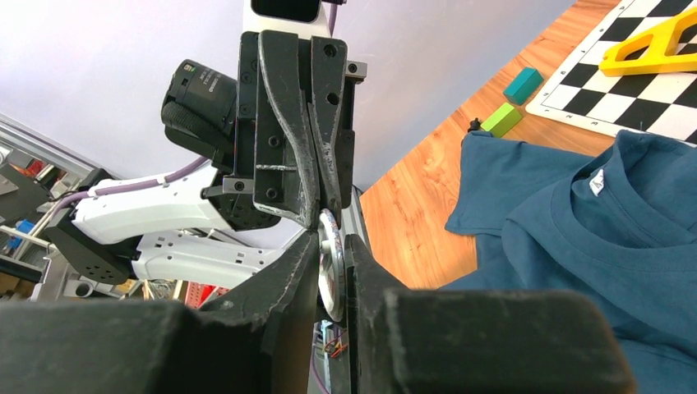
* **the white label at <596, 182> lateral offset relative to the gripper (cm; positive means left):** -22.9
* **the garment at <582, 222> lateral side vs the fingertips:** right
